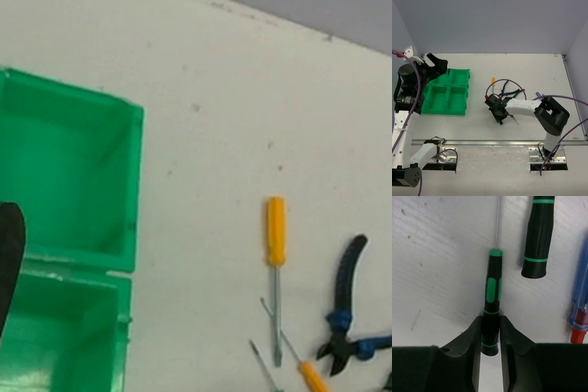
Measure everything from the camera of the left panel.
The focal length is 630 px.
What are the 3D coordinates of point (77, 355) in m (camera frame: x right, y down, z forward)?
(-0.086, 0.117, 0.478)

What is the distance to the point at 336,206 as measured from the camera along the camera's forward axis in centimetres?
66.2

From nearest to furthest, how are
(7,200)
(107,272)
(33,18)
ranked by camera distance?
(107,272) < (7,200) < (33,18)

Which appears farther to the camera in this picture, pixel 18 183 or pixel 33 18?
pixel 33 18

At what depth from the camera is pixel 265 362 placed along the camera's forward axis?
0.558 metres

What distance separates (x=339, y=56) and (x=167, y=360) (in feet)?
1.421

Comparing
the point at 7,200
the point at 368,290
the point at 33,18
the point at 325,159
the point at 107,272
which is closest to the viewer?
the point at 107,272

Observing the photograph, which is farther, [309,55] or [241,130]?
[309,55]

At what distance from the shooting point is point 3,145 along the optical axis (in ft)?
1.705

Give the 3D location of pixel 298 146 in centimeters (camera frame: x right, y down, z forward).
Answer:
(11.0, -5.3, 66.8)

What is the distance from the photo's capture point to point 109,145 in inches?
20.87

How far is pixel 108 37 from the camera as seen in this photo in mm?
612

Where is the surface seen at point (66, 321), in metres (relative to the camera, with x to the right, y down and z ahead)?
(-0.097, 0.094, 0.490)

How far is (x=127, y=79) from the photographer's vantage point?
0.604 metres

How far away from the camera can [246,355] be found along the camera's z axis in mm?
553

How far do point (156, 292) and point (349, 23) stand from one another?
42.5cm

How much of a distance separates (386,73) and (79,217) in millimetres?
463

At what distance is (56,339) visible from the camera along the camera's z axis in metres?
0.483

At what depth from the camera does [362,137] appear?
719 millimetres

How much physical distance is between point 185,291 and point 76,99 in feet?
0.617

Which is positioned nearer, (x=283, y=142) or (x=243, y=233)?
(x=243, y=233)

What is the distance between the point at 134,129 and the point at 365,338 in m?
0.310

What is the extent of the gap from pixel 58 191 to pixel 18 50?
0.139 meters
